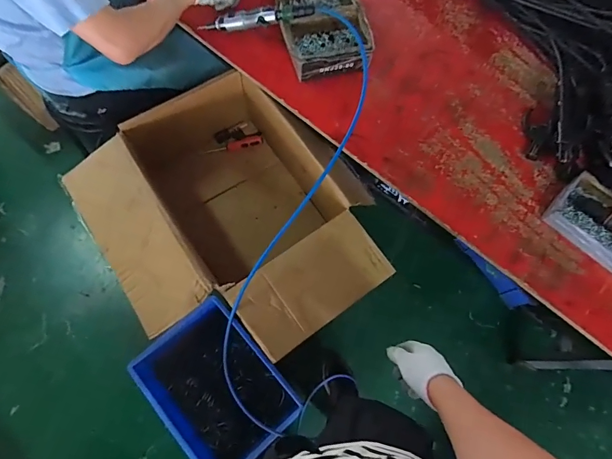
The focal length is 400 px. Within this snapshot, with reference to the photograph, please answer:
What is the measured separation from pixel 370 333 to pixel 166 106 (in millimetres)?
1024

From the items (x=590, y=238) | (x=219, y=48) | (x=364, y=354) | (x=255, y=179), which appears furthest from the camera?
(x=364, y=354)

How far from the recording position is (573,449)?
1.434 m

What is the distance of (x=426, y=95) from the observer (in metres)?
0.920

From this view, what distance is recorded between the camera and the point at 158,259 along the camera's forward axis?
0.870 meters

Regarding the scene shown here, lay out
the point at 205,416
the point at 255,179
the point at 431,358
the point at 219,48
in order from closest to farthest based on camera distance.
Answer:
the point at 431,358
the point at 219,48
the point at 255,179
the point at 205,416

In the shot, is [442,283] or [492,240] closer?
[492,240]

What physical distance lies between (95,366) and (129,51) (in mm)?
1092

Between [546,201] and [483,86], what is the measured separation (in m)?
0.295

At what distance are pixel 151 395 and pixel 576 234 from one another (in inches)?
49.81

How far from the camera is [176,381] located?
53.91 inches

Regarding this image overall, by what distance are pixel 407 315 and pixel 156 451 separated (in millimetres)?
988

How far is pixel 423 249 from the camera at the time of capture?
1468mm

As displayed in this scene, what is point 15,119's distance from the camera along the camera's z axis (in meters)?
1.630

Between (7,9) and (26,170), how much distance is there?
1047 mm

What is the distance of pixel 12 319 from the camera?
144.8 cm

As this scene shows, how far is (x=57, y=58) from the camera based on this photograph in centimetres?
89.8

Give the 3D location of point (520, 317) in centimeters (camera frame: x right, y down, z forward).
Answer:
(77.1, 31.5, 144.6)

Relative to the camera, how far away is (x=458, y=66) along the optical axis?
94.4 centimetres

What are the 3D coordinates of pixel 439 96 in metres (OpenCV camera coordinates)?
(0.305, -0.302, 0.919)

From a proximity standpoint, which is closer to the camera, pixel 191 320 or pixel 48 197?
pixel 191 320

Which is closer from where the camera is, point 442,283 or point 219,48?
point 219,48

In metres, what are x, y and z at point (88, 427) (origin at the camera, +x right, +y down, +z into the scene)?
(-0.731, 0.666, 1.355)
